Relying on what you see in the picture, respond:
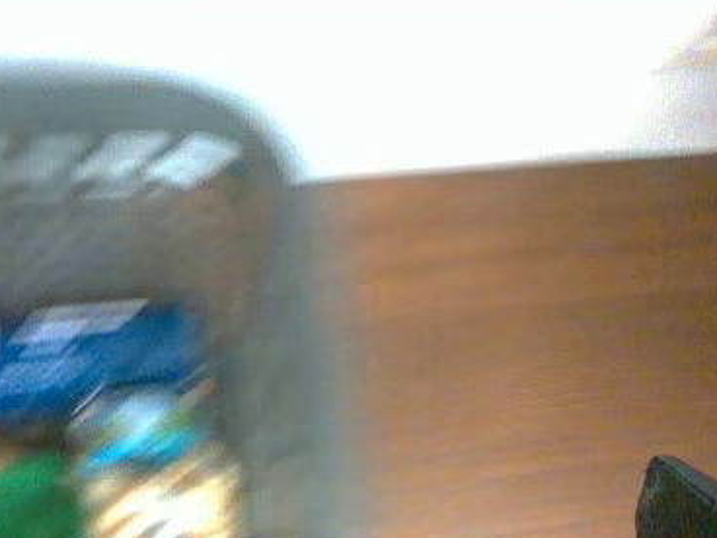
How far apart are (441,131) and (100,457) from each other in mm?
378

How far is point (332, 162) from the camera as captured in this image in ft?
1.900

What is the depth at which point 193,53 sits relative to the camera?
0.425 meters

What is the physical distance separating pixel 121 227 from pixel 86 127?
0.292 ft

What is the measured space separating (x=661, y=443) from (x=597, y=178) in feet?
0.863

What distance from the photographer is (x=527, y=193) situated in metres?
0.639

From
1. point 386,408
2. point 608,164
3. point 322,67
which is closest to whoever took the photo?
point 322,67

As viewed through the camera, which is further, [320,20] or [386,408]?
[386,408]

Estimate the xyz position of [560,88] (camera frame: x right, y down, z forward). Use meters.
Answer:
(0.165, -0.149, 0.531)

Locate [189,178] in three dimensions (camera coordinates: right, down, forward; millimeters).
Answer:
(-150, -80, 550)

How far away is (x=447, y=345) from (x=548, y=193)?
19.9cm

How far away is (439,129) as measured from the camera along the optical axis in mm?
557

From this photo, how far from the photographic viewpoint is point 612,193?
65.5 centimetres

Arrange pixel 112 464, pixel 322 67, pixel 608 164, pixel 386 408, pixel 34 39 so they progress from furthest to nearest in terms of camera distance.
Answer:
1. pixel 608 164
2. pixel 386 408
3. pixel 322 67
4. pixel 112 464
5. pixel 34 39

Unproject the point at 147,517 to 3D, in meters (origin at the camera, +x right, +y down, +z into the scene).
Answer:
(-0.143, 0.167, 0.417)

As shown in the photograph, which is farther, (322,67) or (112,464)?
(322,67)

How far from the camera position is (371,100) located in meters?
0.504

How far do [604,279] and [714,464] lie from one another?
0.179 meters

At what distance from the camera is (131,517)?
0.415 meters

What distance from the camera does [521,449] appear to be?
0.532 m

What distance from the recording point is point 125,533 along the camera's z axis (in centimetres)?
41.1

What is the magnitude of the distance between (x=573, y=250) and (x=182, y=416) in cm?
39.5
